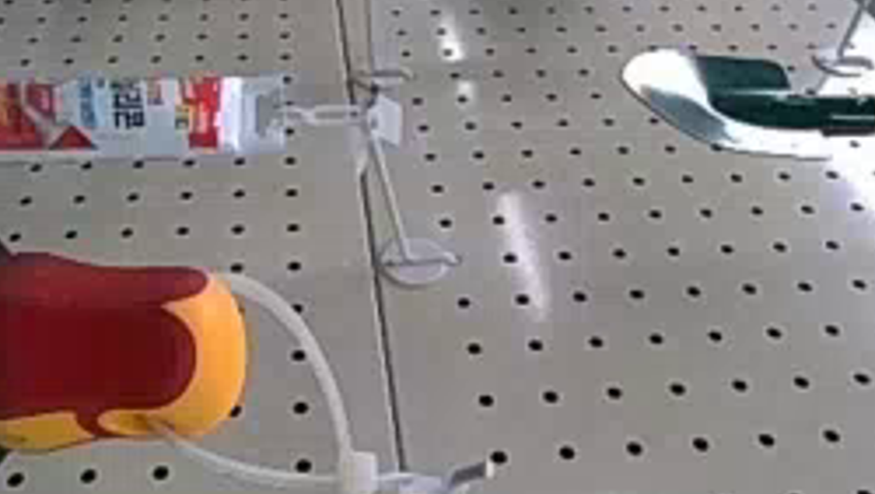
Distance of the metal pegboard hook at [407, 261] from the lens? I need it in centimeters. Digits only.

38.4

